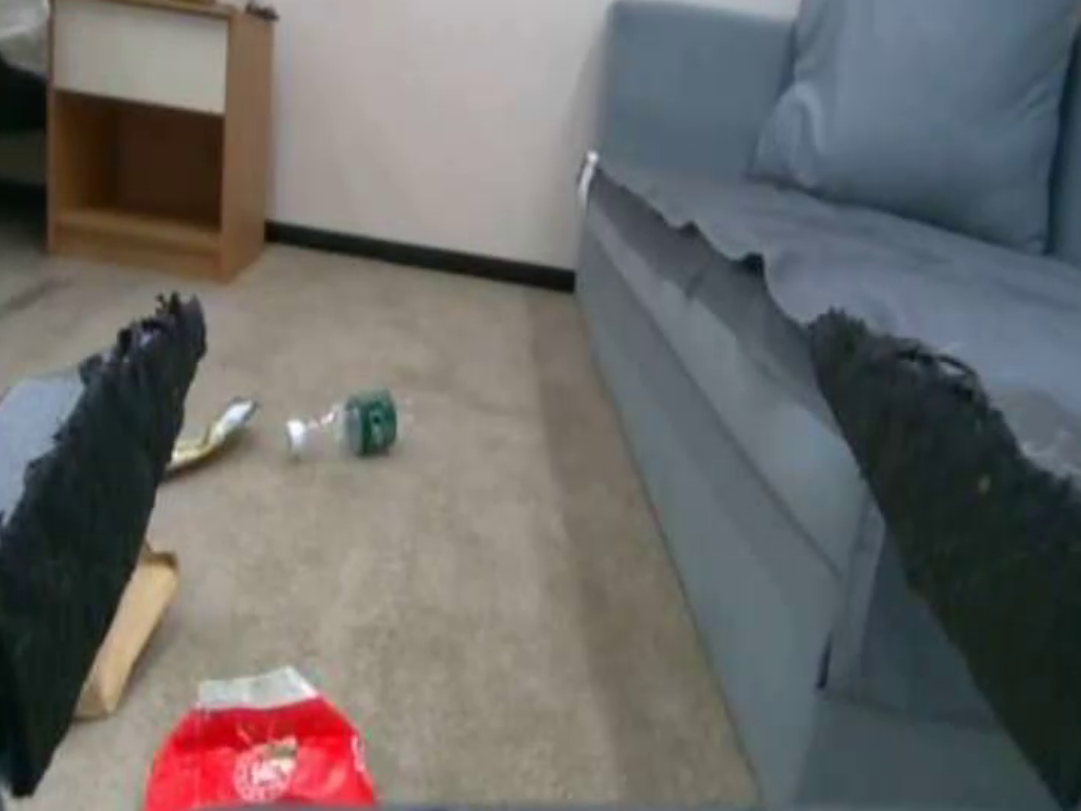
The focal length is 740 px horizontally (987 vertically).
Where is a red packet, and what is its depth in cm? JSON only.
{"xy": [258, 752], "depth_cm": 53.0}
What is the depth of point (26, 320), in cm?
127.6
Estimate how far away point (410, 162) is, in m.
1.955
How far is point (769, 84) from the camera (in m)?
1.721
